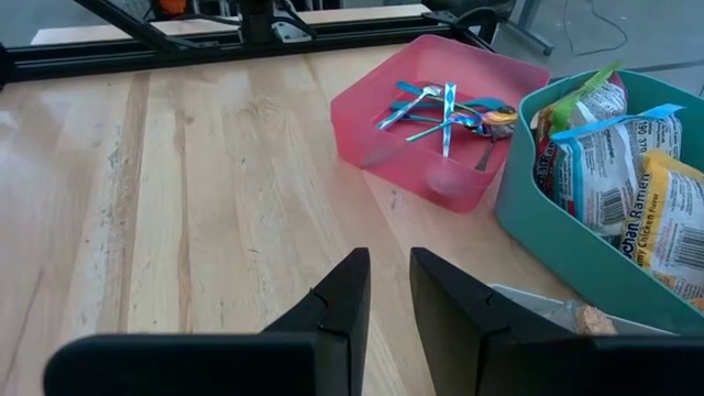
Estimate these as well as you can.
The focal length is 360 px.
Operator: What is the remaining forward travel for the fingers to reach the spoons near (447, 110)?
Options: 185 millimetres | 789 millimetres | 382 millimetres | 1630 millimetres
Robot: 382 millimetres
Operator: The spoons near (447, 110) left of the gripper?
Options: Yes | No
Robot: No
